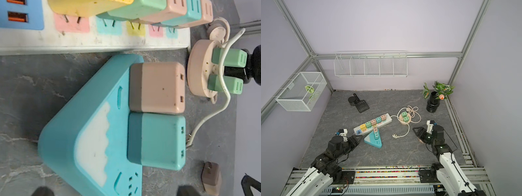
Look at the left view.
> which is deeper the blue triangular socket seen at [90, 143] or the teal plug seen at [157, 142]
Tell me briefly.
The teal plug, by depth.
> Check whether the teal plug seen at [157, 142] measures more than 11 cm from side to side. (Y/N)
N
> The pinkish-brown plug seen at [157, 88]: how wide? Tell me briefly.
About 4.6 cm across.
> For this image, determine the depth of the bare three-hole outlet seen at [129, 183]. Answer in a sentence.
The depth is 19.6 cm.
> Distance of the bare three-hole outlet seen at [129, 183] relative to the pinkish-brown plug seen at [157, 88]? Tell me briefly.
Close to 8.2 cm.
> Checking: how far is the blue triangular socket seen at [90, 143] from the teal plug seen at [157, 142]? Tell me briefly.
Roughly 6.6 cm.
